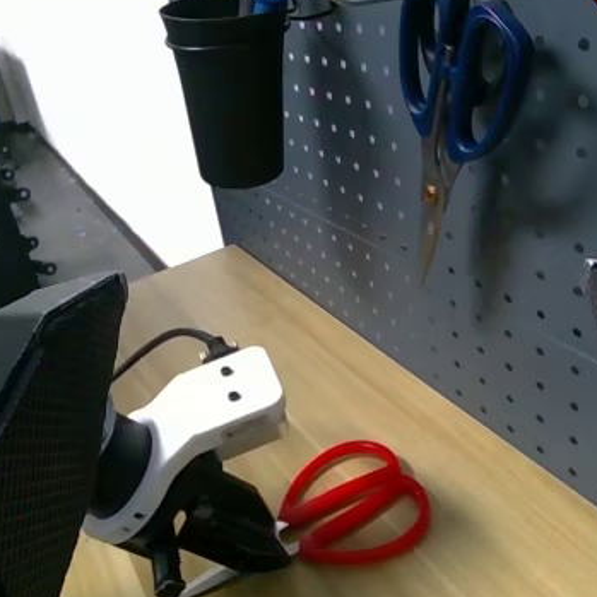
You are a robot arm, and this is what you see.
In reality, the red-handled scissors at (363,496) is 9 cm wide.
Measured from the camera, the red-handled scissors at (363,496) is 42 cm away.
